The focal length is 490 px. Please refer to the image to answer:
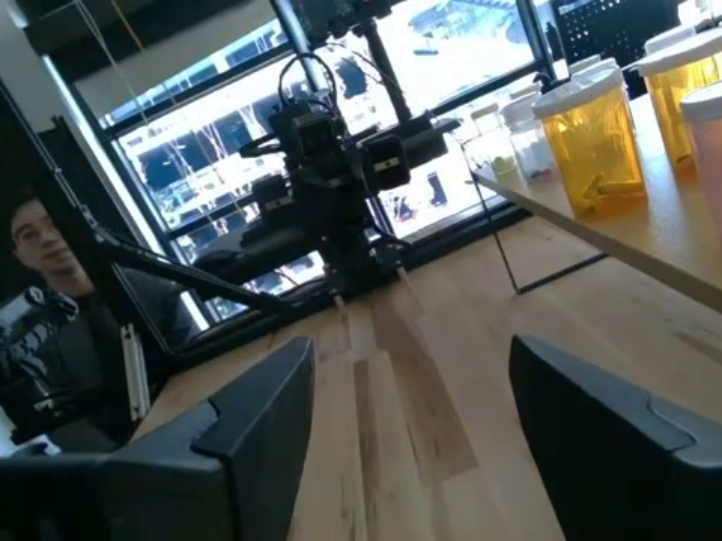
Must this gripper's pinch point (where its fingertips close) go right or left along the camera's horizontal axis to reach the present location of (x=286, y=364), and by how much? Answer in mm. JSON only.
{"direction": "left", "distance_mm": 27}

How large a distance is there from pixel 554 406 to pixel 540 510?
0.239 meters

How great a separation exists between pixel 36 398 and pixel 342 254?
57.6 cm

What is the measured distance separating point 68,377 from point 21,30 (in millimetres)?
2665

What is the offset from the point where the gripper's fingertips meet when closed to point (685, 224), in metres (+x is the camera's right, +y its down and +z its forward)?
(0.129, -0.039, 0.100)

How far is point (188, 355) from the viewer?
0.791 m

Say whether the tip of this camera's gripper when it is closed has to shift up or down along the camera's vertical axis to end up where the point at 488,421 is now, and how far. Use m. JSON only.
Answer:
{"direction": "down", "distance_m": 0.096}

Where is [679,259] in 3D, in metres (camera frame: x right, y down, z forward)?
(0.127, -0.005, 0.190)

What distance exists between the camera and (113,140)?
114.58 inches

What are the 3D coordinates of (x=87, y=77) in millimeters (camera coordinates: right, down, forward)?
(-1567, -1111, 2813)

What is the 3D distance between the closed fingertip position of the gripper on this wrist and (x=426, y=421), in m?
0.311

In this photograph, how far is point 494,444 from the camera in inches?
13.53

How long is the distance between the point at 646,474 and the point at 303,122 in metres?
0.582

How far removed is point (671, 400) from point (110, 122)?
321.7 cm

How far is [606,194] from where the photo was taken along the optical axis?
9.79 inches

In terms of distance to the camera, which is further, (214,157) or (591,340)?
(214,157)

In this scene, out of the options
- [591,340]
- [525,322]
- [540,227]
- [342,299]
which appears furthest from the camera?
[342,299]

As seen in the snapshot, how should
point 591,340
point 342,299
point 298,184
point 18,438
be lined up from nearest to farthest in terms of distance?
point 591,340
point 298,184
point 342,299
point 18,438

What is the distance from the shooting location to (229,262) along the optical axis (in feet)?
2.496

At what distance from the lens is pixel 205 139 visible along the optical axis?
2.976 meters

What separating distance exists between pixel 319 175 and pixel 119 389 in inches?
19.97

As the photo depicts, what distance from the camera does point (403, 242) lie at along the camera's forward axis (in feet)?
2.520

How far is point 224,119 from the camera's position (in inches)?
116.36

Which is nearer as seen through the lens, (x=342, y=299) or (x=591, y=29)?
(x=342, y=299)

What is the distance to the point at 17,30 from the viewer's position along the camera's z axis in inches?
103.68

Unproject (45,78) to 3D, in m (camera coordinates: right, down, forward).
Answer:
(-1.735, -1.057, 2.701)

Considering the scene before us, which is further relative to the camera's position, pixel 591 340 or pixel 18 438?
pixel 18 438
